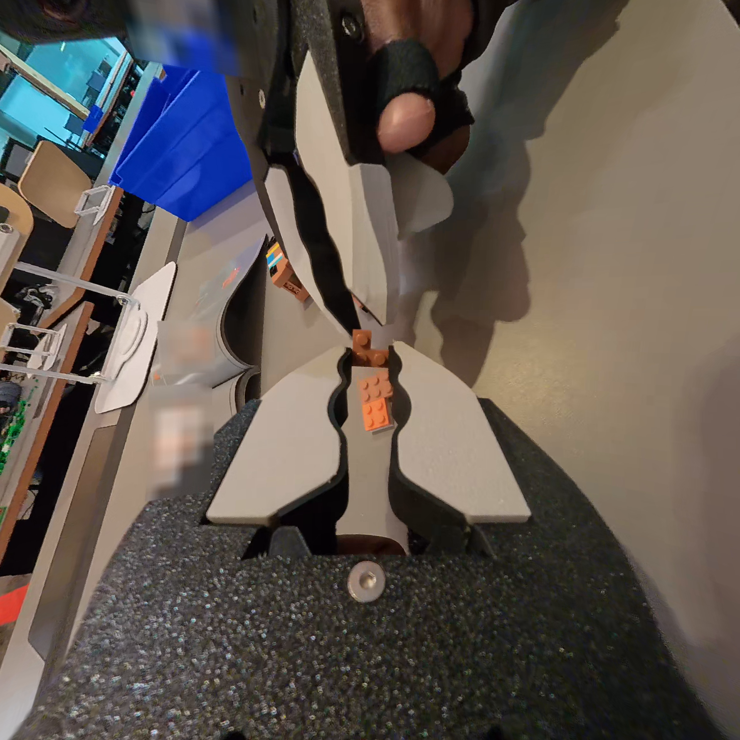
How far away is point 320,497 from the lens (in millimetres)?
68

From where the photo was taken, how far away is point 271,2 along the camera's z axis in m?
0.103

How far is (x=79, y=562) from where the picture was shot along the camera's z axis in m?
0.362

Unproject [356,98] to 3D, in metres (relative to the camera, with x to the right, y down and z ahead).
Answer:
(-0.004, -0.085, 0.098)

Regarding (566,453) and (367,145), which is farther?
(566,453)

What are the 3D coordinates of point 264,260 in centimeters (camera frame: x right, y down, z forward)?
(-11.0, -11.4, 32.5)

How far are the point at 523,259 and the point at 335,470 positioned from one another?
0.154 metres

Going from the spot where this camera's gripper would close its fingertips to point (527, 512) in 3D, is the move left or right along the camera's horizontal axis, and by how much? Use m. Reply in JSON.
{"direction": "right", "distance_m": 0.033}

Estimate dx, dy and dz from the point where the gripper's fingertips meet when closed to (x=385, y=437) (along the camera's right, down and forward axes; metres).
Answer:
(0.010, 0.049, 0.038)

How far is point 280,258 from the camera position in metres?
0.246

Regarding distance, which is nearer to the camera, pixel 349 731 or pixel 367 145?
pixel 349 731

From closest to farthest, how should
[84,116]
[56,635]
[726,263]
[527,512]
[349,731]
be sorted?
1. [349,731]
2. [527,512]
3. [726,263]
4. [56,635]
5. [84,116]

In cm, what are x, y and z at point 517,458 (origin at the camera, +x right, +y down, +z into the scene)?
(3.6, 2.1, 7.5)

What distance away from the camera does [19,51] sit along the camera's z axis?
13.902ft

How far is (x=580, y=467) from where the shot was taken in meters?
0.126

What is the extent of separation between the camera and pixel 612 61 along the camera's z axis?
0.171 meters

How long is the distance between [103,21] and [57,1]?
0.045 feet

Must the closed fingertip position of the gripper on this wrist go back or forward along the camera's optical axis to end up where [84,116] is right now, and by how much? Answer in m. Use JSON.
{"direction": "forward", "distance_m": 4.676}

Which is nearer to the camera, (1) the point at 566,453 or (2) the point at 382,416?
(1) the point at 566,453

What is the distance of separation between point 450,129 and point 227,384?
0.748 feet

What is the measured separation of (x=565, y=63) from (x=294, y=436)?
267 mm

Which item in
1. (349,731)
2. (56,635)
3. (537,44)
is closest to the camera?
(349,731)

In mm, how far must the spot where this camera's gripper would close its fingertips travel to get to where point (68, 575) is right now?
491

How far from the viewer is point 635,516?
11.3 centimetres

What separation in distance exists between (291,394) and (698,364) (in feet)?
0.487

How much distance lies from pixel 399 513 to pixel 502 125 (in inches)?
9.60

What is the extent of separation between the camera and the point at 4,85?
14.439 ft
